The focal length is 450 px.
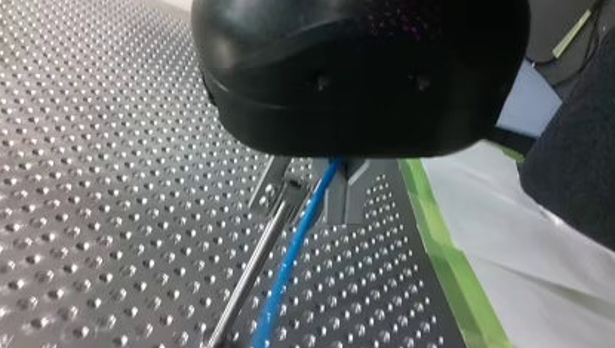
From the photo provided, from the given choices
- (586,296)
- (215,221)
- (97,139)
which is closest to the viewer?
(215,221)

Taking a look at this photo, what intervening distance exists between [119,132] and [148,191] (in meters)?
0.083

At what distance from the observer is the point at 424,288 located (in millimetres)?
386

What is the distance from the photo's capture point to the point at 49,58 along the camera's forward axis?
45.2cm

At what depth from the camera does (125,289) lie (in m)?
0.265

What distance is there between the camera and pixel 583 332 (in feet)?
1.448

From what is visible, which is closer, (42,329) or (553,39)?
(42,329)

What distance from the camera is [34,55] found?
0.447 meters

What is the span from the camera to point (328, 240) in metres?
0.387

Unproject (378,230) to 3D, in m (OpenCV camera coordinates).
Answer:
(0.069, 0.055, 0.435)

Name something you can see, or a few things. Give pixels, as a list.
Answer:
- round black shell (356, 70)

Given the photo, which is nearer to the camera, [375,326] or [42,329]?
[42,329]

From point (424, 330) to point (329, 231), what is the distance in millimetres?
114

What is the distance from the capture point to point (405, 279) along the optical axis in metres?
0.387

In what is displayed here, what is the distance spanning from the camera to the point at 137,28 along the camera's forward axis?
61.2cm

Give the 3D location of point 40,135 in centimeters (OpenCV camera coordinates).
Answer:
(-20.4, -2.9, 34.9)

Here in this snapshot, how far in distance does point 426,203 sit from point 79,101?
37.7 centimetres

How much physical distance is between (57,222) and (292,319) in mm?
162
